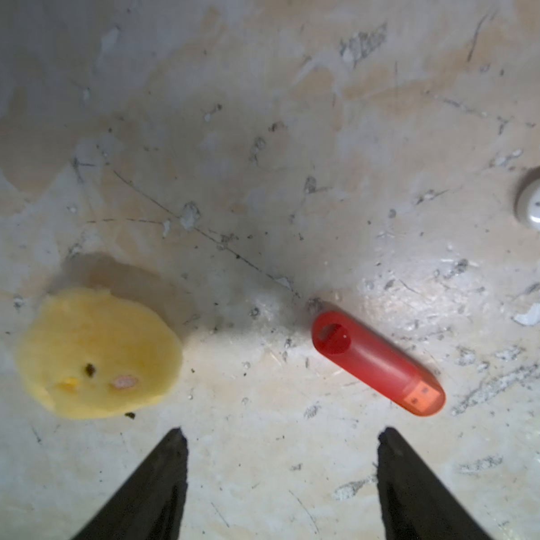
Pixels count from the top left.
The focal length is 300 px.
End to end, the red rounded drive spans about 7 cm.
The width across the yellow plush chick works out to 5 cm.
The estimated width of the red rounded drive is 2 cm.
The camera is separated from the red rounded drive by 12 cm.
